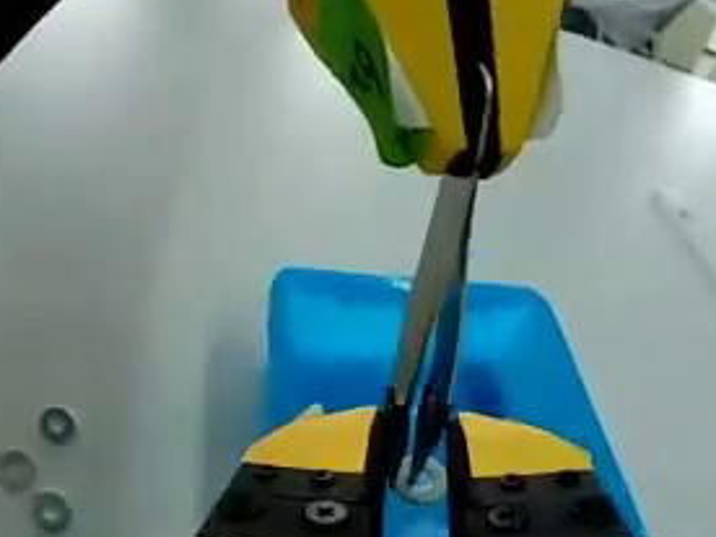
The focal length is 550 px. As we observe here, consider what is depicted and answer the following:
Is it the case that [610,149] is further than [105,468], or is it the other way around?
[610,149]

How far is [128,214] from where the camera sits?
283 millimetres

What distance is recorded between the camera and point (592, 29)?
1.950 metres

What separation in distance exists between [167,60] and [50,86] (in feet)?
0.342

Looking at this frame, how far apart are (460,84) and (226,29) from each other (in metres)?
0.459

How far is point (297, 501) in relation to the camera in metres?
0.082

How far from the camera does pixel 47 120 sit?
0.315 metres

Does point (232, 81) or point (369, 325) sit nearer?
point (369, 325)

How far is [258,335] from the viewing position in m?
0.253

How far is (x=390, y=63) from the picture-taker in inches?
3.00

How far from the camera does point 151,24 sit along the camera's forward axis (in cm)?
44.8

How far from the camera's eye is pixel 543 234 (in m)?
0.367

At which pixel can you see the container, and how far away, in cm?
(517, 343), 24.8 cm

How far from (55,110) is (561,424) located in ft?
1.158

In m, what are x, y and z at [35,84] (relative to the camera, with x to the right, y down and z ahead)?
(-0.242, -0.121, 0.338)

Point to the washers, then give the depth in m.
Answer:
(53, 514), 0.166 m

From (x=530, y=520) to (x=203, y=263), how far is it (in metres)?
0.227

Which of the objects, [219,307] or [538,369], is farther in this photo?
[219,307]

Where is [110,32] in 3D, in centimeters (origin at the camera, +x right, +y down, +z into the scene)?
(-22.5, -19.6, 41.7)
